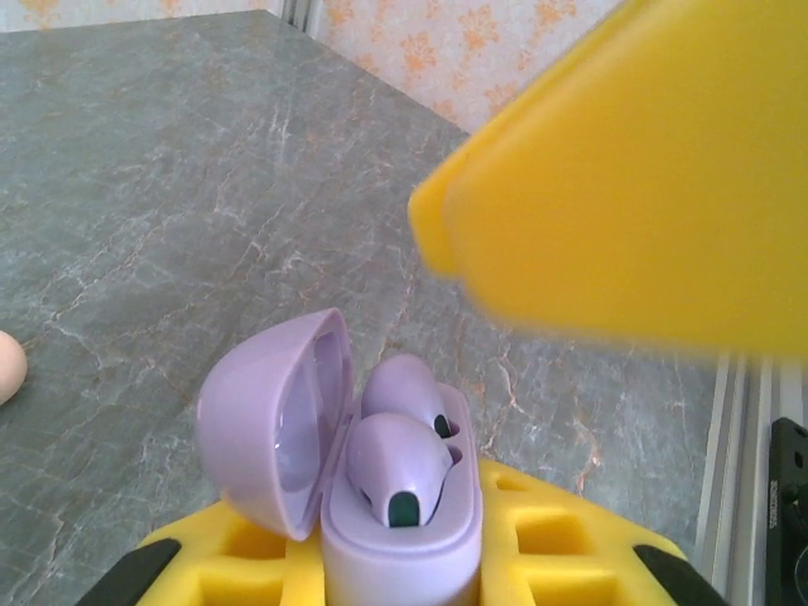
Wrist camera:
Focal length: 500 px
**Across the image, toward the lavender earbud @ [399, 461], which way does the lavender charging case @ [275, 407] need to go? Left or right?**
right

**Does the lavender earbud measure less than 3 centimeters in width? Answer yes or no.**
yes

